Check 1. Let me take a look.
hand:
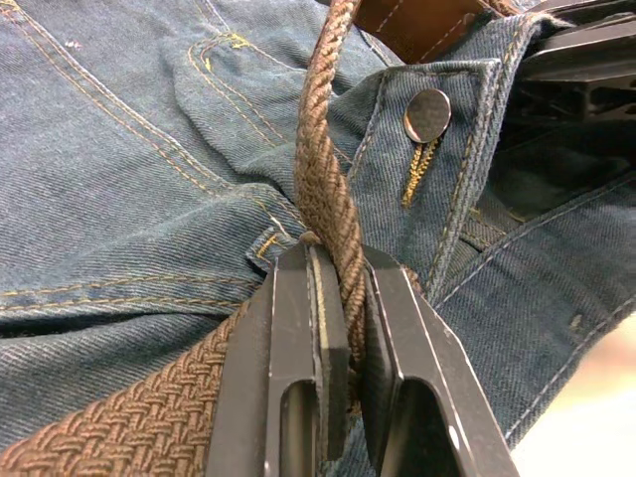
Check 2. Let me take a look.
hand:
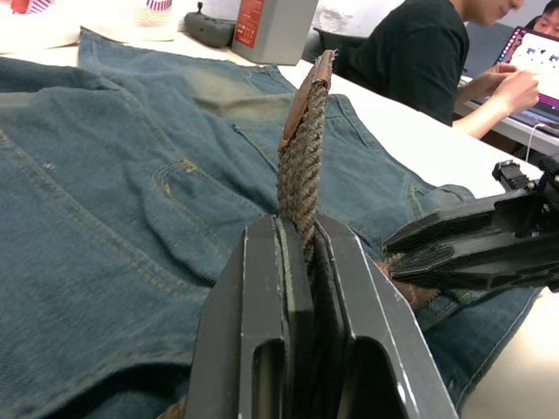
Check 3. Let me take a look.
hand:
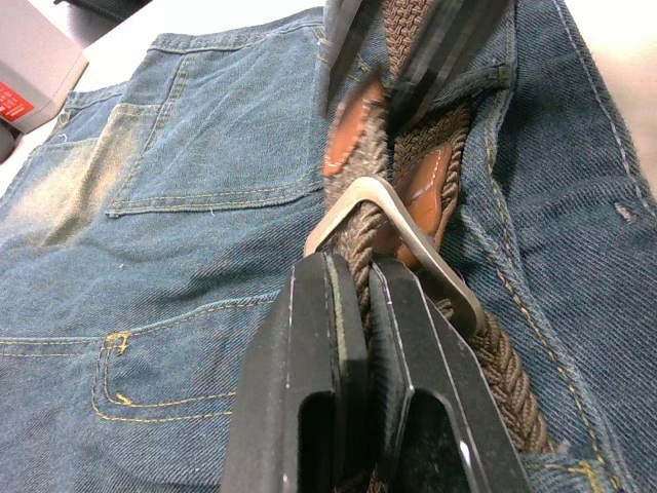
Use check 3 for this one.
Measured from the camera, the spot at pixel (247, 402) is 58 mm away.
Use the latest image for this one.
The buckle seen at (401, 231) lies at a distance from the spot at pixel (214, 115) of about 211 mm.
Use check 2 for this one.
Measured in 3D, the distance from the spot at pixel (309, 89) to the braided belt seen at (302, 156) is 24 mm.
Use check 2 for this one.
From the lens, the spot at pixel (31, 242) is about 172 mm away.
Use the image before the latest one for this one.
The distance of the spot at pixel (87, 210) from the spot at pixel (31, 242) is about 35 mm.
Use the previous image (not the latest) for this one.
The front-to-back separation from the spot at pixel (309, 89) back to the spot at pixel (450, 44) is 751 mm.
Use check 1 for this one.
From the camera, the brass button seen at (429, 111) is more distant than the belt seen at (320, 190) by 32 mm.
